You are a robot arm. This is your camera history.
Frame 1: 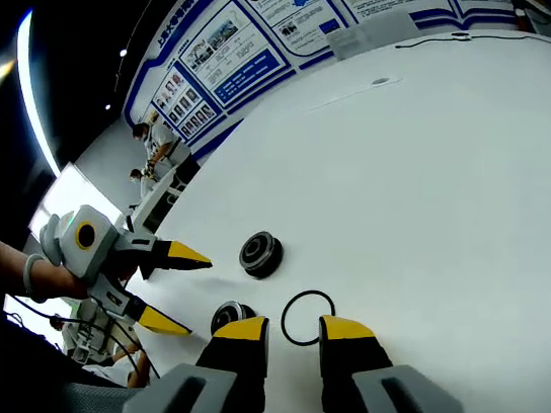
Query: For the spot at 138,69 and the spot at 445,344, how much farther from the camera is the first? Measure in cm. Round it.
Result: around 238 centimeters
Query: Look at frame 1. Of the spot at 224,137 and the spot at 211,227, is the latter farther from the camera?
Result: no
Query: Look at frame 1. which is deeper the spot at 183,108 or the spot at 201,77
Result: the spot at 183,108
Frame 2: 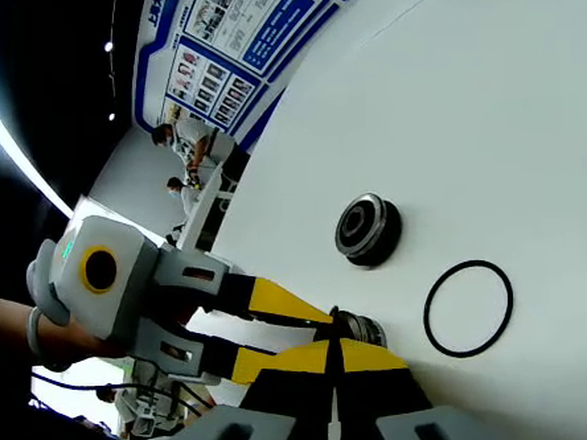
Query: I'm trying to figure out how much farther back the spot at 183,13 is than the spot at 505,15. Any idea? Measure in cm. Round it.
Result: around 194 centimeters
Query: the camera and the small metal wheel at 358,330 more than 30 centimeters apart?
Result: no
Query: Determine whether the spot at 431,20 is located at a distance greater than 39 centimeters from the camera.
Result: no
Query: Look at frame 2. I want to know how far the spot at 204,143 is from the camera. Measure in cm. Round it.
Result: around 228 centimeters
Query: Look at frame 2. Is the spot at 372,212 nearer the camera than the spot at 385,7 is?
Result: yes
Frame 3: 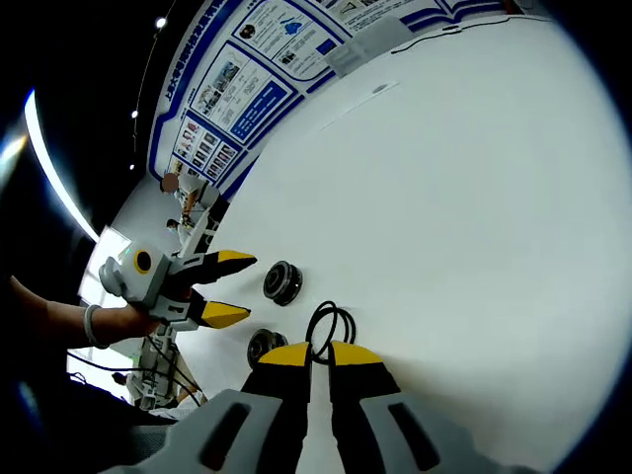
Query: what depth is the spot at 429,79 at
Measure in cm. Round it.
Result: around 23 centimeters
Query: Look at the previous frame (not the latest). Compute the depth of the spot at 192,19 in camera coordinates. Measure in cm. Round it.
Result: around 212 centimeters
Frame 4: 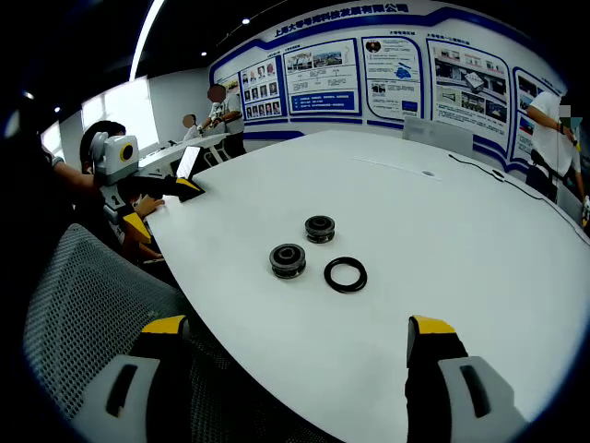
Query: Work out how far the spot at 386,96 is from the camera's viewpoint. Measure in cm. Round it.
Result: around 167 centimeters
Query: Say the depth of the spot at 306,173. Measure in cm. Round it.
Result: around 49 centimeters
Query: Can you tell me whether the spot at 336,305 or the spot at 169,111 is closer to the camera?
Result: the spot at 336,305
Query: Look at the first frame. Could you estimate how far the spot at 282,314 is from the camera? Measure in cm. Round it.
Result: around 15 centimeters
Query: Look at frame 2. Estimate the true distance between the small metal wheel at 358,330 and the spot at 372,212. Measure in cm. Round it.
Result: around 7 centimeters
